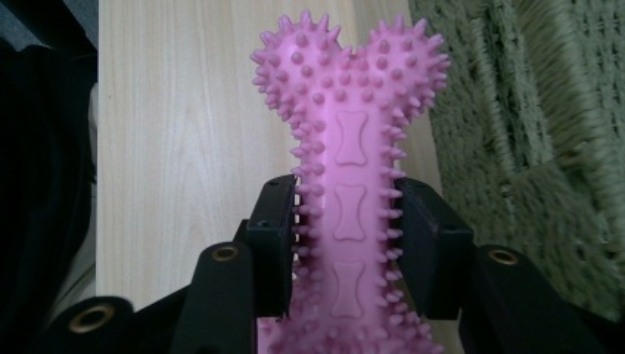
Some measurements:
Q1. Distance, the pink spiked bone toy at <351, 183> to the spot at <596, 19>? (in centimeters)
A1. About 27.4 cm, straight-line.

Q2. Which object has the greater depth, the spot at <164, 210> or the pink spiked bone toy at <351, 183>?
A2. The spot at <164, 210> is farther.

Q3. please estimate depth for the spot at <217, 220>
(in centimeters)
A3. Depth: 21.7 cm.

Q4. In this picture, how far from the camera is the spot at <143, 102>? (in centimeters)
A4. 23.5 cm.

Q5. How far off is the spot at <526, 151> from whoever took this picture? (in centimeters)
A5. Approximately 12.8 cm.

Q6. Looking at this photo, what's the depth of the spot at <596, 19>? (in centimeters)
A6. It's about 23.0 cm away.

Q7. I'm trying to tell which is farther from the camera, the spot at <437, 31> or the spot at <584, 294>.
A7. The spot at <437, 31>, it's more distant.

